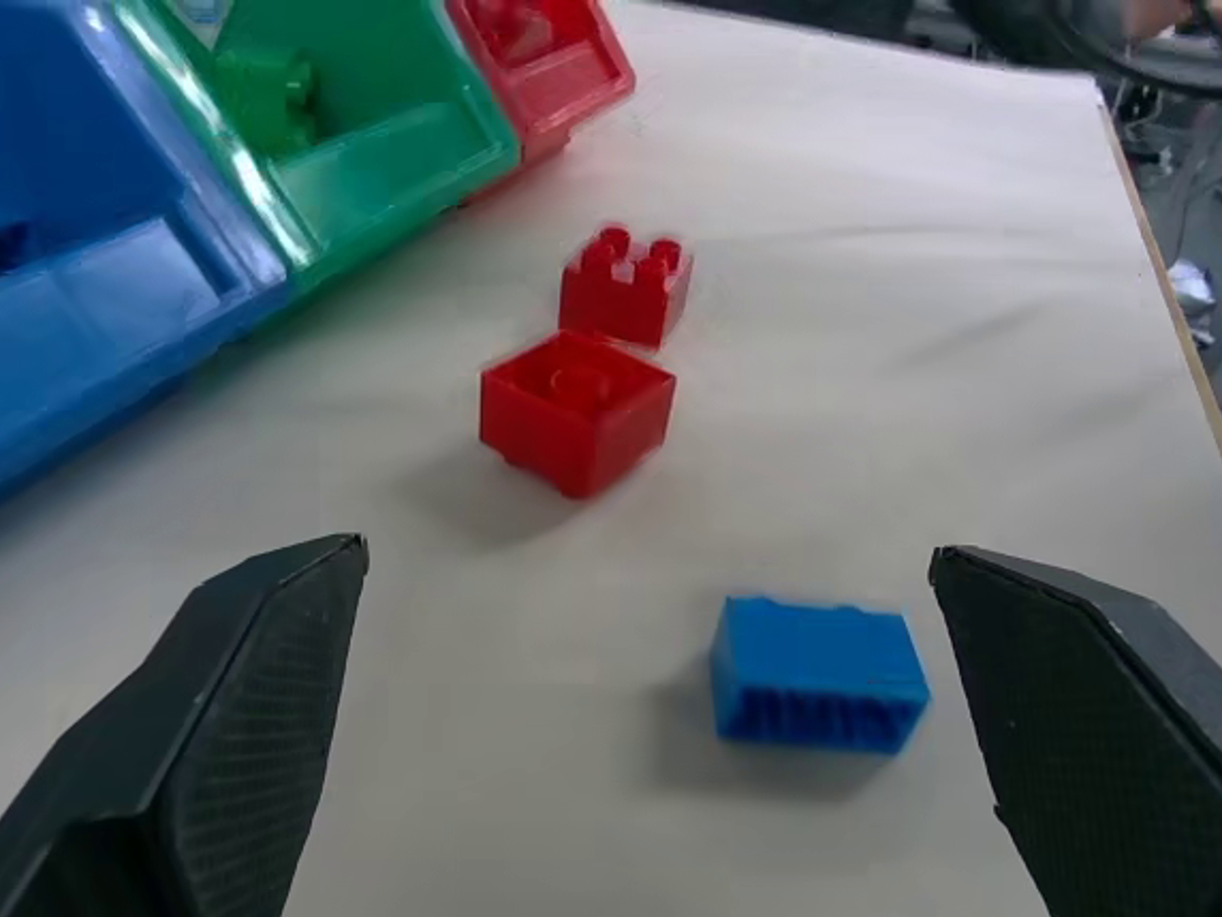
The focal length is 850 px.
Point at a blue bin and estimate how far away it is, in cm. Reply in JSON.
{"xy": [88, 257], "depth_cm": 15.8}
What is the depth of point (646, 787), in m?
0.137
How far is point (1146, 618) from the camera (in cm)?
7.5
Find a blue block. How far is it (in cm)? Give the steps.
Location: (804, 674)
Edge pixels: (713, 665), (925, 684)
Size in pixels = √((925 − 713)² + (684 − 665)²) = 213 px
True size ≈ 3.5 cm
Depth = focal length × true size / size in pixels = 850 × 3.5 / 213 = 14.0 cm
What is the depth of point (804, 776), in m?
0.141
